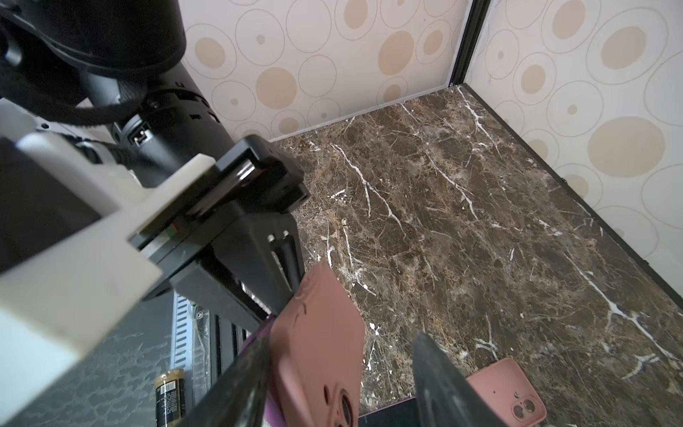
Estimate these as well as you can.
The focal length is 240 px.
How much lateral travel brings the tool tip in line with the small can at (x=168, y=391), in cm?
25.8cm to the left

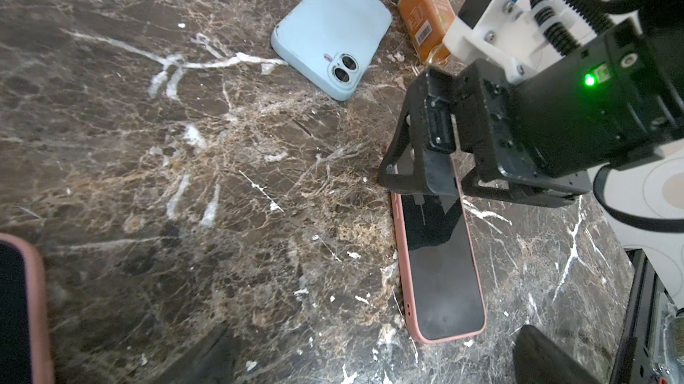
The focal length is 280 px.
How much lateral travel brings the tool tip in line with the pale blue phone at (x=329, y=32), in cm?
3.3cm to the left

